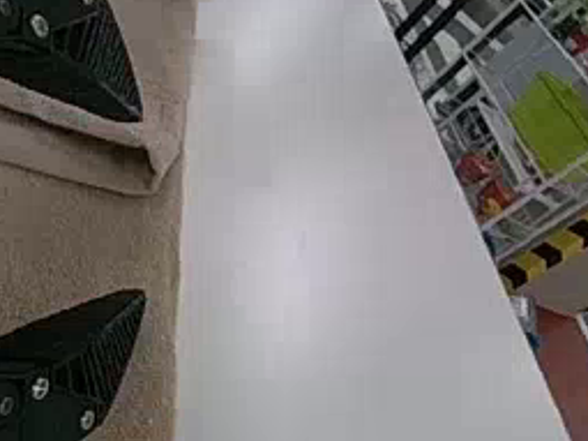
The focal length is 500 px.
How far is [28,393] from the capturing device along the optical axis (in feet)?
0.435

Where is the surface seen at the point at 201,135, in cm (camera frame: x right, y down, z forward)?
(-6.8, -6.4, 37.9)

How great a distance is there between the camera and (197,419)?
9.93 inches

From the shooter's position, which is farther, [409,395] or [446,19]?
[446,19]

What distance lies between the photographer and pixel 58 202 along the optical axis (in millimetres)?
258

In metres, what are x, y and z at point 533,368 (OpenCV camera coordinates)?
(0.237, 0.146, 0.483)

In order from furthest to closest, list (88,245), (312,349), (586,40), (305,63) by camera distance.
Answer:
(586,40), (305,63), (312,349), (88,245)

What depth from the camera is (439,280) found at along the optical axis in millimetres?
467

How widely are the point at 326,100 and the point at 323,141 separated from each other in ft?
0.255

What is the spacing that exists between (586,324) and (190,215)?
3.332 m

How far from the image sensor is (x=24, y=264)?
23.3 centimetres

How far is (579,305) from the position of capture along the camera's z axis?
267.7 cm

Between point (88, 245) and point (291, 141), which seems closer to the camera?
point (88, 245)

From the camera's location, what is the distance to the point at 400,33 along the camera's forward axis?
7.568 ft

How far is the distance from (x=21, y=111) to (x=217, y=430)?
0.191 m

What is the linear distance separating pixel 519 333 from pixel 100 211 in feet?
1.406

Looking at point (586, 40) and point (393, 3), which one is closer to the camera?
point (586, 40)

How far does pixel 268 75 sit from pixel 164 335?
1.040ft

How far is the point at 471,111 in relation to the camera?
2.442 meters

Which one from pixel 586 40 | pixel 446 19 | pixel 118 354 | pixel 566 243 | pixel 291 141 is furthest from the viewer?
pixel 446 19

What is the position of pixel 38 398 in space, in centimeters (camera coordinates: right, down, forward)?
(-6.6, 4.6, 13.6)

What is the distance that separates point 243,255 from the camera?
334 millimetres

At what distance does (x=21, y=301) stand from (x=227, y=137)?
208 millimetres
